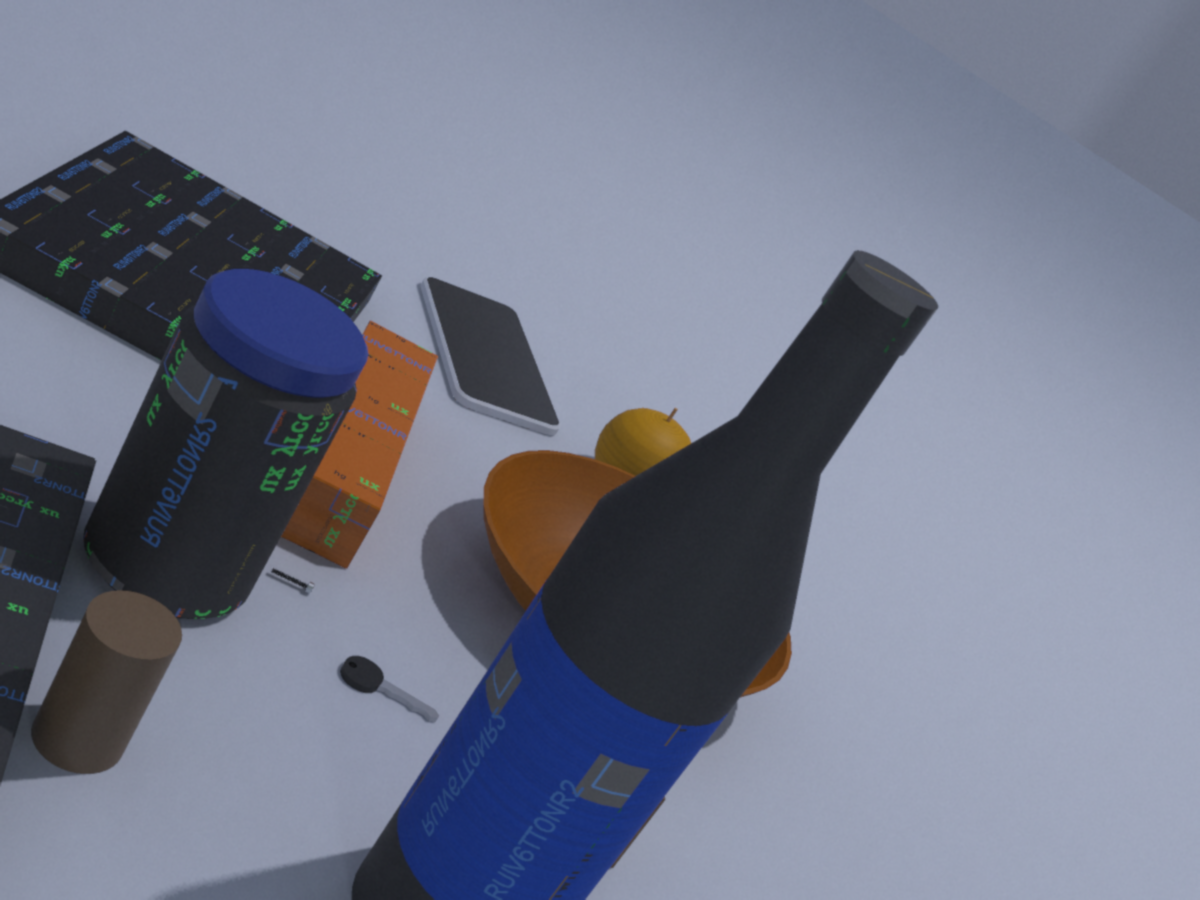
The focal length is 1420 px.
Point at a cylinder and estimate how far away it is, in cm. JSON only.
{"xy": [105, 682], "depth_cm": 49.2}
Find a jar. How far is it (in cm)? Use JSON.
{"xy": [225, 443], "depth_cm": 55.5}
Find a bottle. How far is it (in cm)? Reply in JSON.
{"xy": [644, 630], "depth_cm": 43.9}
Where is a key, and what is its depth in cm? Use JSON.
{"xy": [374, 680], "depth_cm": 63.4}
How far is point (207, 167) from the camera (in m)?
0.992
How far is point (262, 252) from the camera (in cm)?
87.5
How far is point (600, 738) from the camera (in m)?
0.456
